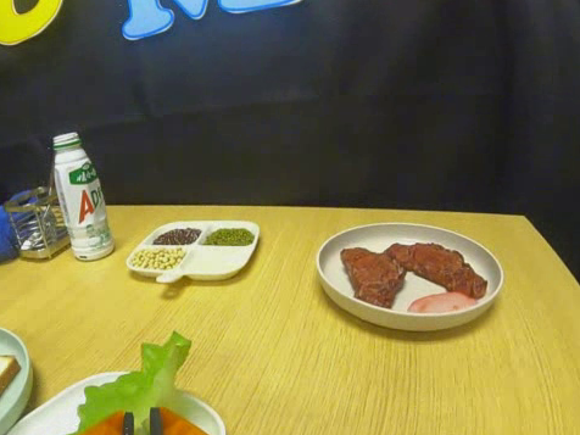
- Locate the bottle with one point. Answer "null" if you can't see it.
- (82, 199)
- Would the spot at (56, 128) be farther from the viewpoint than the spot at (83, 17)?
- Yes
